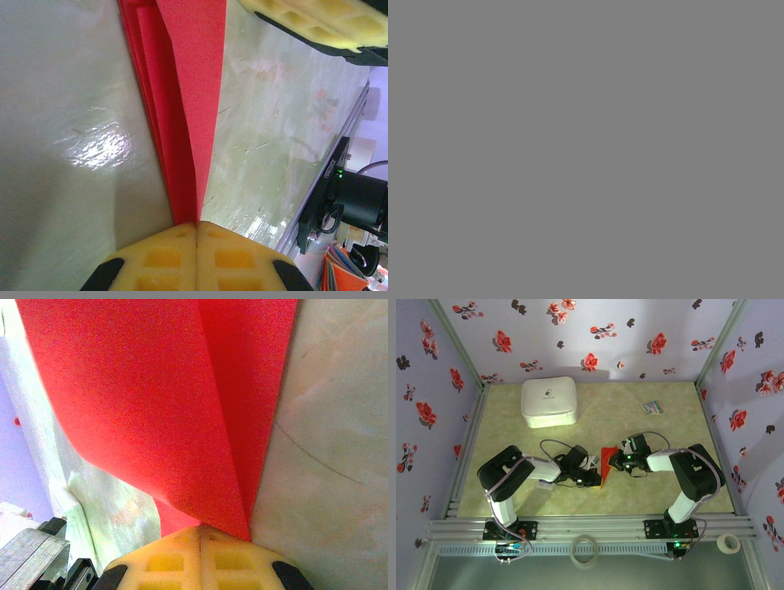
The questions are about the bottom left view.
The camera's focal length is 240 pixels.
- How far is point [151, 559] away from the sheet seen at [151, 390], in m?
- I get 0.05 m.
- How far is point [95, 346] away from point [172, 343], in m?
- I get 0.04 m.
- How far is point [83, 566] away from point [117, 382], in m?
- I get 0.16 m.
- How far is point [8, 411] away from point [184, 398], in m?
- I get 0.71 m.
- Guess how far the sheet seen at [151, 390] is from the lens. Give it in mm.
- 76 mm.
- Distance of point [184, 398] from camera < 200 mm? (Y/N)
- Y
